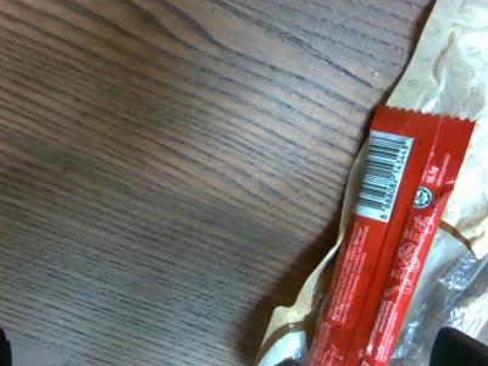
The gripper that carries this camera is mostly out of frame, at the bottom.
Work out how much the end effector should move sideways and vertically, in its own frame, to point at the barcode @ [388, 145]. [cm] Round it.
Go 7 cm to the right and 3 cm up.

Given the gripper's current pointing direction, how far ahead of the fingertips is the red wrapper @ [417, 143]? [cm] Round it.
Approximately 7 cm.

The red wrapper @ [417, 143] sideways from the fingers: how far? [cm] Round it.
Should be 7 cm to the right.

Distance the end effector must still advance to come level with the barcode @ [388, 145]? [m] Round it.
The barcode @ [388, 145]: 0.07 m.

